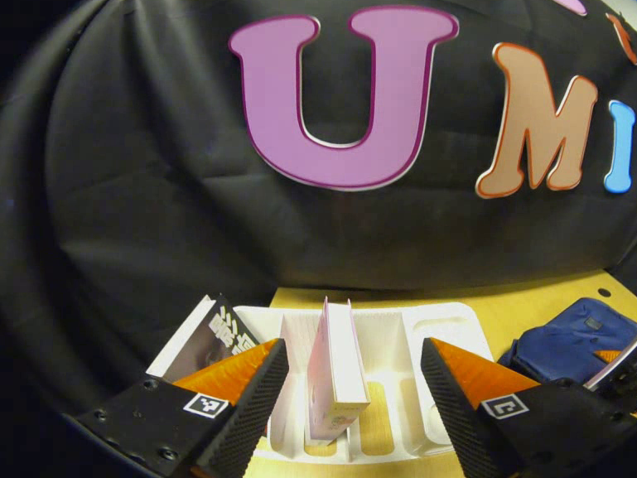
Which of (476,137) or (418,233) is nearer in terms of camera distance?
(476,137)

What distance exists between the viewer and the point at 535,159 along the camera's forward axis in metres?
0.329

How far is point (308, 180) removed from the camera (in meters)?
0.397

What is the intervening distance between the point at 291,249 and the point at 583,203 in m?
0.679

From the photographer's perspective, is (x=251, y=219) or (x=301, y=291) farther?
(x=301, y=291)

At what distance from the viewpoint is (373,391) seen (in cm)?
37.7

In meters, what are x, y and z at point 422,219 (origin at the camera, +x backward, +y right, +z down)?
(-0.431, 0.179, -0.036)

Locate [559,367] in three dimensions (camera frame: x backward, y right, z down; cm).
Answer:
(-27.0, 41.3, 28.2)

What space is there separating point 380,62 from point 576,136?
41.4 cm

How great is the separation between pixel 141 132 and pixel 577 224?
3.083 ft

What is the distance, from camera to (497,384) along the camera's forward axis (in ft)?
0.247

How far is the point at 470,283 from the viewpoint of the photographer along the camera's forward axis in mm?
552

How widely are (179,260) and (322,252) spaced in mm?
296

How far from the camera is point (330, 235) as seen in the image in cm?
48.4

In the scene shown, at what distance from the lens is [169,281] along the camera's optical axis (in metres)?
0.483

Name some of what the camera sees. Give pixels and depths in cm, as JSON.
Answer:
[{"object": "pink book", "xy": [335, 373], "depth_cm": 19.7}]

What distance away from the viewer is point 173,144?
37.8cm

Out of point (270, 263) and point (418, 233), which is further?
point (270, 263)
